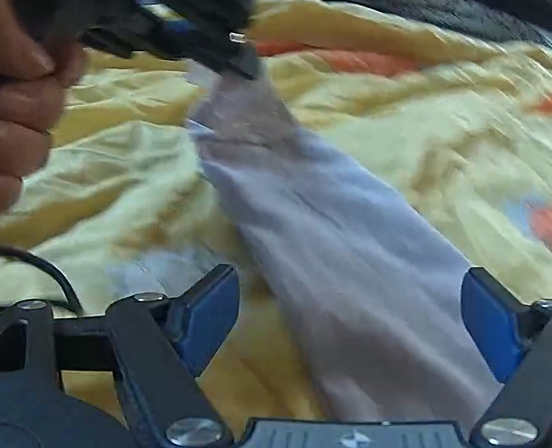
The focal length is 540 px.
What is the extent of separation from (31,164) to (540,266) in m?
0.251

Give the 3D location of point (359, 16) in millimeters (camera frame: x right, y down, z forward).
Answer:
(79, -202, 495)

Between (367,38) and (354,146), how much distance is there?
0.214m

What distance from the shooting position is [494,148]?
35.7 centimetres

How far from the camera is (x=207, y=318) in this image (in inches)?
4.44

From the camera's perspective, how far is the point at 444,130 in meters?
0.362

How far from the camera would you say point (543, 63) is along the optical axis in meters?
0.580

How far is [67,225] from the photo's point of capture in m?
0.260

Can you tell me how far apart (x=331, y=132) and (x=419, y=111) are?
0.083 m

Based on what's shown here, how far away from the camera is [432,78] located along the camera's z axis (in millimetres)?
455

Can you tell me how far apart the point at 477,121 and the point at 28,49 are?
324 millimetres

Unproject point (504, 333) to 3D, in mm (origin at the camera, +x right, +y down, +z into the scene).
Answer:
(45, 23, 101)

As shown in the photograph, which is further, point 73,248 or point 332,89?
point 332,89

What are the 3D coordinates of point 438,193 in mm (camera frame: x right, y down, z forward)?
(97, -17, 312)

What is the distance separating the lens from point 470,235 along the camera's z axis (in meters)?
0.286

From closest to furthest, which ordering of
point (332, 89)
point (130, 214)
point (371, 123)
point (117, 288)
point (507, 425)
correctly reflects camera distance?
1. point (507, 425)
2. point (117, 288)
3. point (130, 214)
4. point (371, 123)
5. point (332, 89)

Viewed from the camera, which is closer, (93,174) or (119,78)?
(93,174)

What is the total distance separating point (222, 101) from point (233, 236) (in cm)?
7.6

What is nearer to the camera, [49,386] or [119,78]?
[49,386]

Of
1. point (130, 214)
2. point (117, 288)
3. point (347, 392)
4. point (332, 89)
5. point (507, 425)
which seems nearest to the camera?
point (507, 425)

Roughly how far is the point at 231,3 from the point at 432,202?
0.168 metres

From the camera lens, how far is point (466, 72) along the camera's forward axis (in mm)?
491

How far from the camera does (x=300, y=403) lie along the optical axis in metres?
0.196
